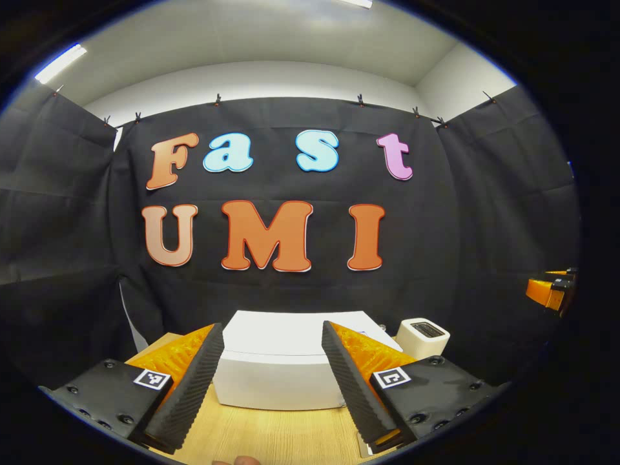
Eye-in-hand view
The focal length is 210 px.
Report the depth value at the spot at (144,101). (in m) The spot at (144,101) has a depth from the camera of 0.762 m.
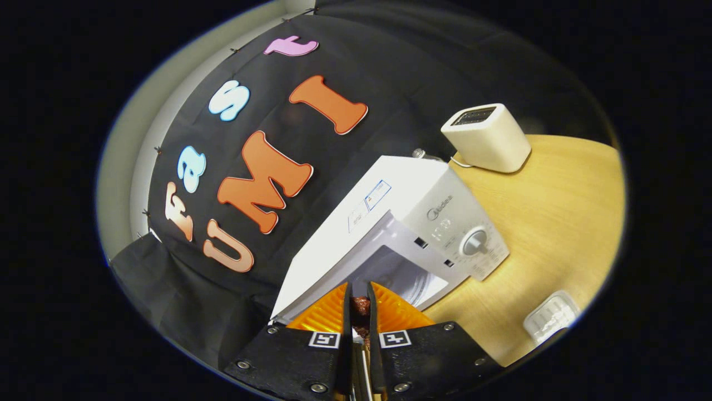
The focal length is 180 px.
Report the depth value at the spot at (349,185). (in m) The spot at (349,185) has a depth from the camera of 0.649 m.
